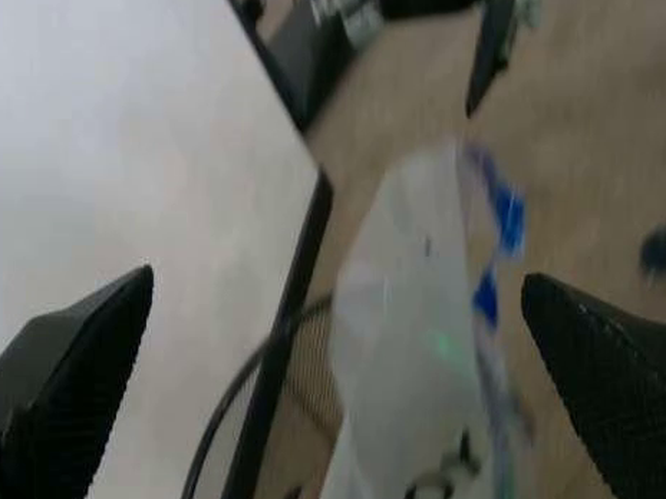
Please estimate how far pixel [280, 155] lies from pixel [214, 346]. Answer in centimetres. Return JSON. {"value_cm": 30.2}
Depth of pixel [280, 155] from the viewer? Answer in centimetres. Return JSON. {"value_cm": 82.2}
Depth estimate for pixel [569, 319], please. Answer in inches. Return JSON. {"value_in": 4.2}
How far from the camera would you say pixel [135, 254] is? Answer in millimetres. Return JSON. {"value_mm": 548}
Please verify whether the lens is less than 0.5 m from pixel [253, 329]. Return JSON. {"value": false}
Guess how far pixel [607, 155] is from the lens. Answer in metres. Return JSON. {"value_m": 0.628}
